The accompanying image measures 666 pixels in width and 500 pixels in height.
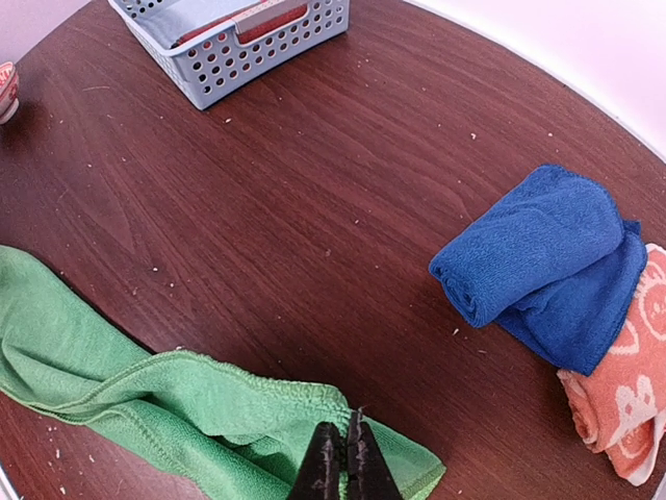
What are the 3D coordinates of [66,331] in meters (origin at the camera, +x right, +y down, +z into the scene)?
(-0.226, 0.069, 0.227)

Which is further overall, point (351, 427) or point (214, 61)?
point (214, 61)

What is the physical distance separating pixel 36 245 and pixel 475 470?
43.0cm

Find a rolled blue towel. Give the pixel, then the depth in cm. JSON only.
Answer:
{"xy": [541, 260], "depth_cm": 18.5}

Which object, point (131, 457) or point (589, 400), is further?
point (131, 457)

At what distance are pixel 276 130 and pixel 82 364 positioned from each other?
25.7 cm

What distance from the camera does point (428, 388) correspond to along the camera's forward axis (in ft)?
0.70

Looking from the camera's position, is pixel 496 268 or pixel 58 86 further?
pixel 58 86

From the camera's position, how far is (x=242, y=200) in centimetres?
27.2

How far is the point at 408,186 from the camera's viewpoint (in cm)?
27.0

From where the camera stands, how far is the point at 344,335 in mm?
230

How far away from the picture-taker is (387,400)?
0.698ft

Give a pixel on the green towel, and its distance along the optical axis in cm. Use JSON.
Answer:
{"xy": [187, 406], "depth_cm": 19.5}

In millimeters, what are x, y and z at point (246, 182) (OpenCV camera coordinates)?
(-75, -53, 278)

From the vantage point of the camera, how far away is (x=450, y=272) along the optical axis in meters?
0.20

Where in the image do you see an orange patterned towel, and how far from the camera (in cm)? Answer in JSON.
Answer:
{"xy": [624, 406], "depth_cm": 16.0}

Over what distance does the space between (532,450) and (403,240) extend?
181 millimetres

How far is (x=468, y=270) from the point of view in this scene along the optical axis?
18.7cm

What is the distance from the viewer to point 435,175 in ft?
0.90

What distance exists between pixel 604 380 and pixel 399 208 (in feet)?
0.64
